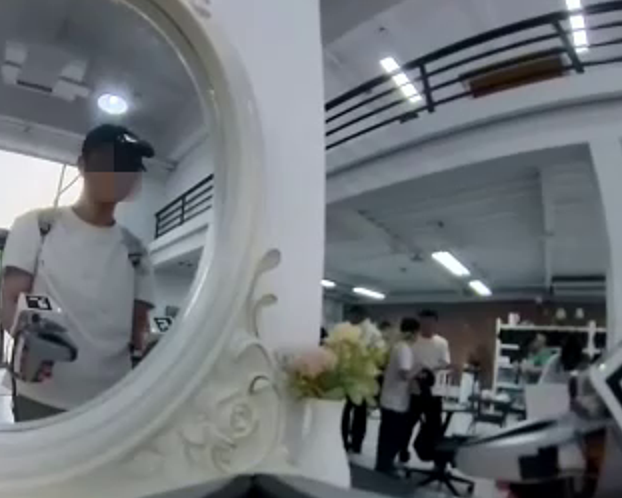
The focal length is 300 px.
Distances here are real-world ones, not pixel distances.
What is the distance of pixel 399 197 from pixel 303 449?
3.072 m

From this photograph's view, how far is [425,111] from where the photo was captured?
10.128ft

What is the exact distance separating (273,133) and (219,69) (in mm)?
140

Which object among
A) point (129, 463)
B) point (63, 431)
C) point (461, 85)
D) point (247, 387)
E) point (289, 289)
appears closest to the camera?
point (63, 431)

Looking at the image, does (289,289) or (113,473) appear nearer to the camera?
(113,473)

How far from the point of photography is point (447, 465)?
2.567m

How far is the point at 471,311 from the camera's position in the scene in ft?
17.172

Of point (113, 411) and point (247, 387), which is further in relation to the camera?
point (247, 387)

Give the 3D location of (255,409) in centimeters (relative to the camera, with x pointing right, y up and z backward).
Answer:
(-7.7, -23.7, -40.1)

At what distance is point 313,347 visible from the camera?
479mm

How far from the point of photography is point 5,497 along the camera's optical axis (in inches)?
5.20

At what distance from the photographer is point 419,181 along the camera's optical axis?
2847mm

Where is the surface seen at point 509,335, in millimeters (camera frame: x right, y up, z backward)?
(3461, -1287, -4833)

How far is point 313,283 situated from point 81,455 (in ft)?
1.544

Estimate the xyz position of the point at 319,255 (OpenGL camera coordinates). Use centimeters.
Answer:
(1.6, -1.1, -61.1)

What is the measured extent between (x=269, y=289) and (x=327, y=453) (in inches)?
11.84

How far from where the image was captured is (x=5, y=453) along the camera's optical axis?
0.148 metres

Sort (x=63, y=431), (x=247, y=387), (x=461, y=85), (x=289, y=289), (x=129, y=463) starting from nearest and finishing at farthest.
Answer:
(x=63, y=431) → (x=129, y=463) → (x=247, y=387) → (x=289, y=289) → (x=461, y=85)

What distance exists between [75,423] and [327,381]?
0.363 metres

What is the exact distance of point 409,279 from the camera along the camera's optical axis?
17.160 ft

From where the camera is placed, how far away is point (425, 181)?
284.0 cm

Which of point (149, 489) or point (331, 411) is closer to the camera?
point (149, 489)

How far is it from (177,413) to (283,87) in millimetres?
599
